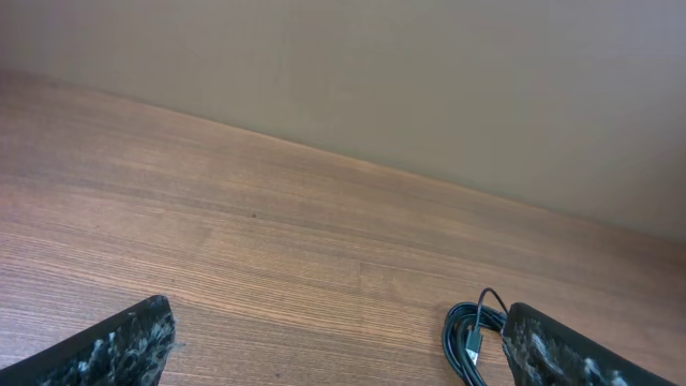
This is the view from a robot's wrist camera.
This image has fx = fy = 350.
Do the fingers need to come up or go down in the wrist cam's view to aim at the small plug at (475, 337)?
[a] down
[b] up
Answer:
[a] down
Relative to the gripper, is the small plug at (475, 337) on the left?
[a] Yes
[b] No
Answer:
[b] No
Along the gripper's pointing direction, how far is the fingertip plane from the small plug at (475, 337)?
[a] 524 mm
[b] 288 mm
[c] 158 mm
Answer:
[c] 158 mm
